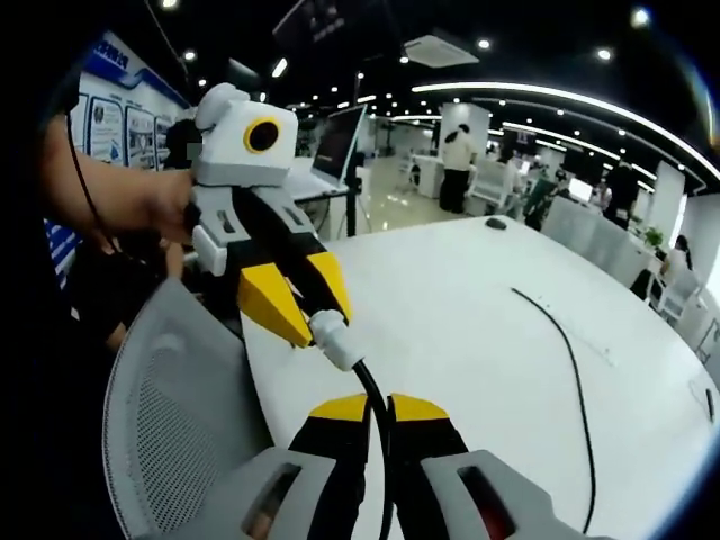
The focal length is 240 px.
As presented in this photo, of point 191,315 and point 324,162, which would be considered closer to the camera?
point 191,315

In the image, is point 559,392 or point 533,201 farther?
point 533,201

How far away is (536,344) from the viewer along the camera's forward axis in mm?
357

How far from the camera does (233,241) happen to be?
0.109 metres

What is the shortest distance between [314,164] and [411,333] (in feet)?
2.368

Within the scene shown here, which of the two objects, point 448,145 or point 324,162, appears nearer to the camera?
point 324,162

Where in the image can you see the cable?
[375, 396]

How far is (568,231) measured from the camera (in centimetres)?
81.8

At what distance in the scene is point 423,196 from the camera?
4.102 m

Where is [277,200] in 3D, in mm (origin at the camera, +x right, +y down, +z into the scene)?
(-68, -57, 156)

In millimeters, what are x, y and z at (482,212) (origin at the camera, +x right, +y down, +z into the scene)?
(1593, -977, 3063)

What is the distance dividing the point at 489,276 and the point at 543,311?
169mm

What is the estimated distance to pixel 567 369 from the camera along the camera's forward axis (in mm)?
299

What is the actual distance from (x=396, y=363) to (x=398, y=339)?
0.051 m

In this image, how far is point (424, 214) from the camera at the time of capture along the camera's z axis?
3.312 meters

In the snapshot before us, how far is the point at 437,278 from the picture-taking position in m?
0.530

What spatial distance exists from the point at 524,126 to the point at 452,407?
22.681 feet

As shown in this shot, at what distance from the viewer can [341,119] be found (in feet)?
2.006

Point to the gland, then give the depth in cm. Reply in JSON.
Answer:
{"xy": [332, 338], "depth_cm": 10.8}
